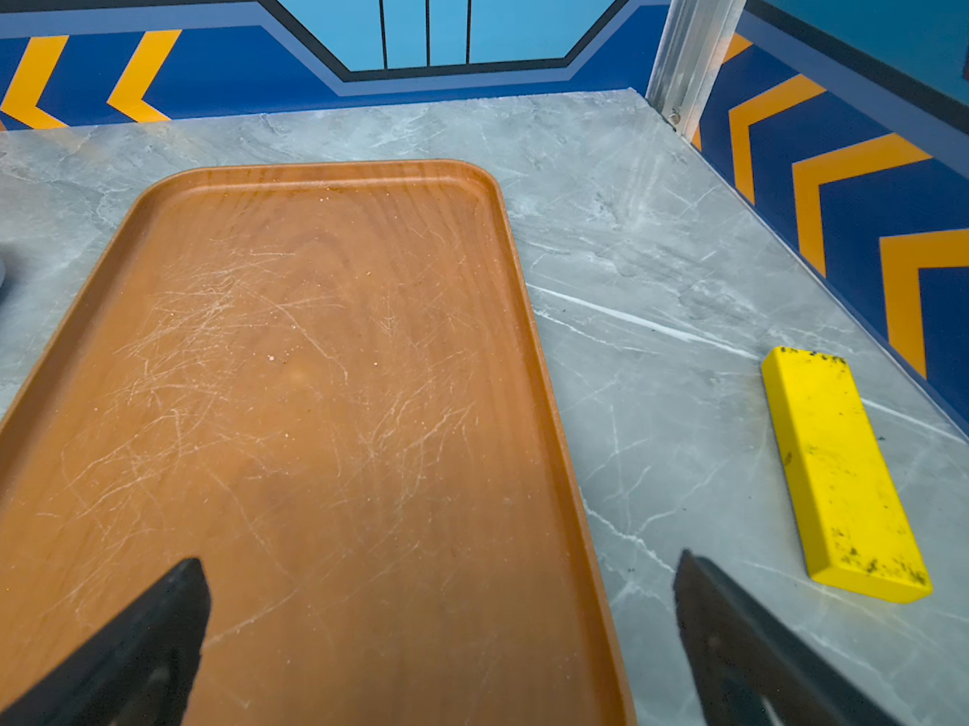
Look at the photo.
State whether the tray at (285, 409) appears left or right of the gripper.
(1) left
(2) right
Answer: 1
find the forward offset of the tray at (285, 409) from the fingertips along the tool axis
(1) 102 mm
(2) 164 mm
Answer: 1
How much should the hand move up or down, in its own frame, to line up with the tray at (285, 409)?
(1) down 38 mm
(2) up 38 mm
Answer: 1
